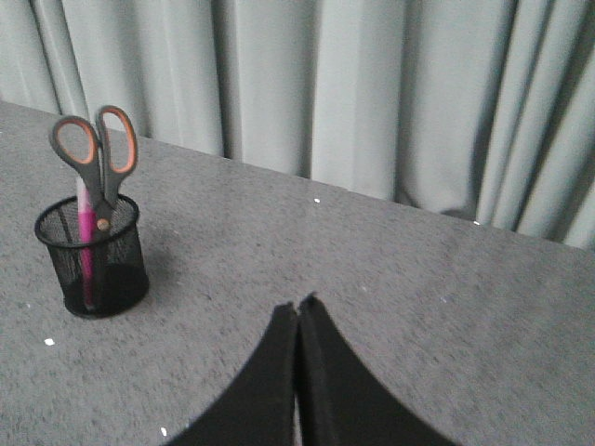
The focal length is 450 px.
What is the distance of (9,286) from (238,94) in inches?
15.53

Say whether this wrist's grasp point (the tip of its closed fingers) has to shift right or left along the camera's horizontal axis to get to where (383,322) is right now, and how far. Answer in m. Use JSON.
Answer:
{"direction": "right", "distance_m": 0.082}

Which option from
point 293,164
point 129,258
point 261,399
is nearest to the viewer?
point 261,399

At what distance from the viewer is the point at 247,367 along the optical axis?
3.23 inches

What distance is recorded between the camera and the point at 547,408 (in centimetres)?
38.7

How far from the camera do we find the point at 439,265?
53.3cm

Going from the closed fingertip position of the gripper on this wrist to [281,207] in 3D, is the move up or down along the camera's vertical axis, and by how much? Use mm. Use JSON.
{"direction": "up", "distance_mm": 40}

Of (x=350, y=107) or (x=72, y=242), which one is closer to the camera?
(x=72, y=242)

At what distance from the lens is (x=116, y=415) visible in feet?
1.20

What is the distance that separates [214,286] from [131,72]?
1.375 feet

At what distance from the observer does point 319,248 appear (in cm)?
54.9

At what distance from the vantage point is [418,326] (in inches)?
17.90

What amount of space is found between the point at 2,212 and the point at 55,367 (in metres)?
0.28

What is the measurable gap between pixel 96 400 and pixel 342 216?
1.159ft

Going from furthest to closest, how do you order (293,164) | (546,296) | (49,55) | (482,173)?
1. (49,55)
2. (293,164)
3. (482,173)
4. (546,296)

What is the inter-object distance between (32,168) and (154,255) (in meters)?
0.29

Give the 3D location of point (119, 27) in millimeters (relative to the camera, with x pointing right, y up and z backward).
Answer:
(-270, 277, -683)

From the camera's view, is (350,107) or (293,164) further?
(293,164)

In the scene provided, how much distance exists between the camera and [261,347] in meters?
0.09

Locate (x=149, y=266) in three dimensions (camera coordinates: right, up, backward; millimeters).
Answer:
(-170, -59, -512)

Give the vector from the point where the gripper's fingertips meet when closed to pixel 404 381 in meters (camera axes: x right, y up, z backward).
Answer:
(0.091, -0.116, -0.285)

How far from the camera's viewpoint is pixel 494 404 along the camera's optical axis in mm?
387

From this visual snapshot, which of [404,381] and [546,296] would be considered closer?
[404,381]

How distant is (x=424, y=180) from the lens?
26.05 inches

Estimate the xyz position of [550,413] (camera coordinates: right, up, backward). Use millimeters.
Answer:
(208, -167, -383)

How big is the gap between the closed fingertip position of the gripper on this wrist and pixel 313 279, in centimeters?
39.1

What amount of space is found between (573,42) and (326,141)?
310 mm
